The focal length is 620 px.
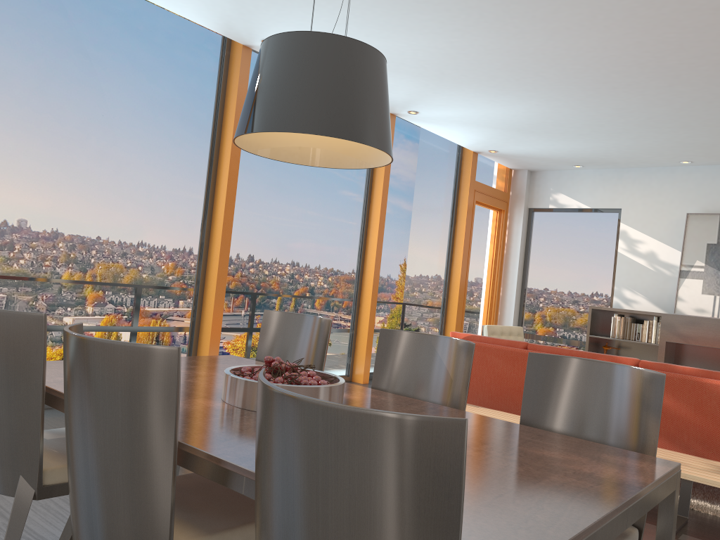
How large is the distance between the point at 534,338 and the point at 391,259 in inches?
122

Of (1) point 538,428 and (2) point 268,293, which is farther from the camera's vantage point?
(2) point 268,293

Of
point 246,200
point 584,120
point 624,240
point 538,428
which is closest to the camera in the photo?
point 538,428

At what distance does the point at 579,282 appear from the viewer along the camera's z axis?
30.1 ft

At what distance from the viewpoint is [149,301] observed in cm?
519

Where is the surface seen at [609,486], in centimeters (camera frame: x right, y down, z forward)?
(63, 56, 158)

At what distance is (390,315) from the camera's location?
782 cm

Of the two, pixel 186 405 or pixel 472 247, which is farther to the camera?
pixel 472 247

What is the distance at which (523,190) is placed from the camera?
31.6 ft

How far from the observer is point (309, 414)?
1.01 meters

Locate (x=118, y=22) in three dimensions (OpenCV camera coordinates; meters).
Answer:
(-1.87, -1.88, 4.83)

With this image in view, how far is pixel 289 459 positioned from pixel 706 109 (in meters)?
6.27

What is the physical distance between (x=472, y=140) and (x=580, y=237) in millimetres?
2424

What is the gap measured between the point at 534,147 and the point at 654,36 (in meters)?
3.64

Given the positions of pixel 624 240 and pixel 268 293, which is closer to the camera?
pixel 268 293

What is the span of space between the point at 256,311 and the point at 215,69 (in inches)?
89.8

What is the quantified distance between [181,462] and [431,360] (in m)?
1.35

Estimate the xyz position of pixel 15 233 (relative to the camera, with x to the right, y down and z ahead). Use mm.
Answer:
(-2405, -219, 4347)

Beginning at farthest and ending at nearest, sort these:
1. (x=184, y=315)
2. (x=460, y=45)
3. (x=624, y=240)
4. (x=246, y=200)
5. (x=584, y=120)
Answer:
(x=624, y=240), (x=584, y=120), (x=246, y=200), (x=184, y=315), (x=460, y=45)

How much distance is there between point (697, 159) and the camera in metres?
7.93

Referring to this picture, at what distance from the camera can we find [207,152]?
5.54 meters

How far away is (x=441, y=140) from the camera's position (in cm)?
847

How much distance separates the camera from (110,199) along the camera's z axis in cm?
487
